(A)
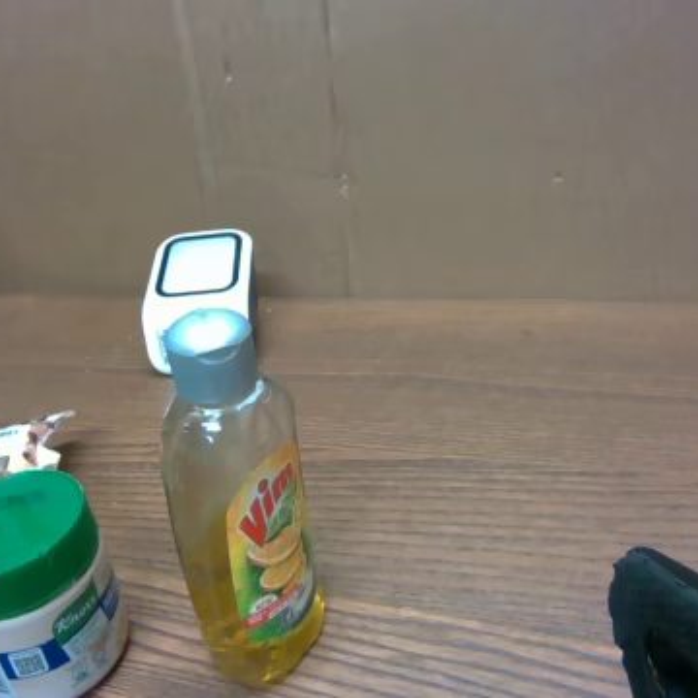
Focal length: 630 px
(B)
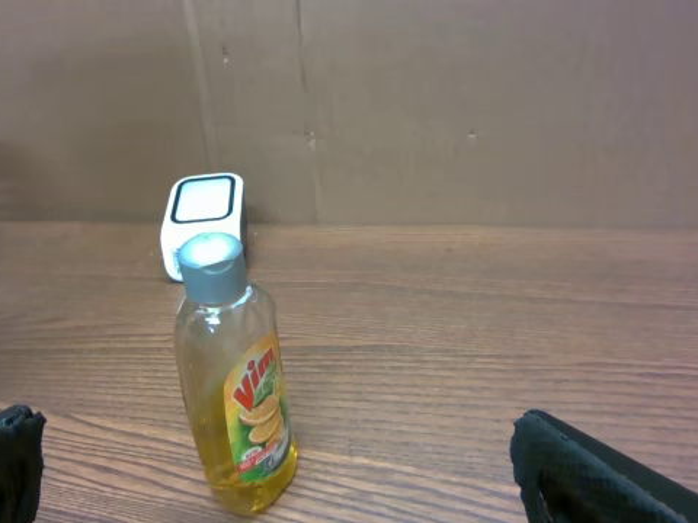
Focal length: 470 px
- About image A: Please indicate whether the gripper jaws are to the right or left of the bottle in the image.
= right
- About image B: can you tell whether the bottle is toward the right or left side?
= left
